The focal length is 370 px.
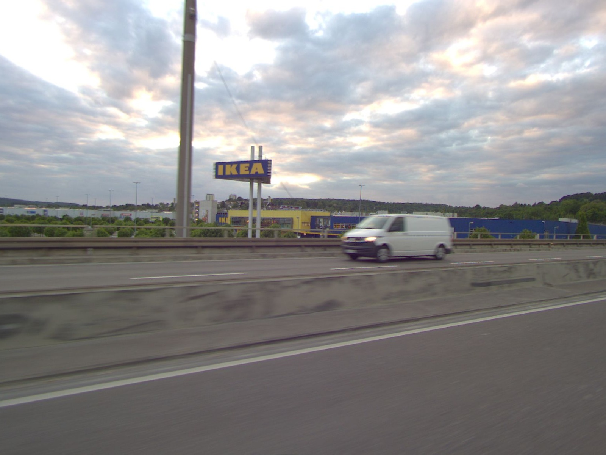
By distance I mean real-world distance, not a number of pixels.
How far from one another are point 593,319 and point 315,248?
38.3ft

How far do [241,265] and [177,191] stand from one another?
8.69 meters

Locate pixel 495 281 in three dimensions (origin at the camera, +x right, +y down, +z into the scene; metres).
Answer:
(4.43, 1.19, 8.77)

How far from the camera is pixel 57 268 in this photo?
407 inches

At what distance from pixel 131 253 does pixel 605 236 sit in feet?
134

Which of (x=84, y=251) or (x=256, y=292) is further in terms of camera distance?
(x=84, y=251)

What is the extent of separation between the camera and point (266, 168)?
69.2m

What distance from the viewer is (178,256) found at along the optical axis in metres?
13.5

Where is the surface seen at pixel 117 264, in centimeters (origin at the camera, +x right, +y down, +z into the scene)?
(-596, 113, 1173)

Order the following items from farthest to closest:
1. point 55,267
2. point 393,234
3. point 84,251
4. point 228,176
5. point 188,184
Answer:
point 228,176
point 188,184
point 393,234
point 84,251
point 55,267

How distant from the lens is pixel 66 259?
11.6 meters

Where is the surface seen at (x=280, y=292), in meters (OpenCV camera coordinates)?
(-0.35, 0.96, 5.74)

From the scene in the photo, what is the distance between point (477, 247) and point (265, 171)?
4963 centimetres

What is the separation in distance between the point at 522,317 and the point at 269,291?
4.50 m

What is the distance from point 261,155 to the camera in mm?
71863

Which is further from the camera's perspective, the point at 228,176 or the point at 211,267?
the point at 228,176

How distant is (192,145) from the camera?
1927 centimetres

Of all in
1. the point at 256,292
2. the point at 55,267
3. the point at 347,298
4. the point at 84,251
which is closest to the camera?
the point at 256,292

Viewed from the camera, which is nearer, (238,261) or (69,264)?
(69,264)

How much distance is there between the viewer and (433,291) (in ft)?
24.9

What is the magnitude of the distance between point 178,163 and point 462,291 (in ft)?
50.6

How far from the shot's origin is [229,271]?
10424 mm

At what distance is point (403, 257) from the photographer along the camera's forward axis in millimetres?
15073
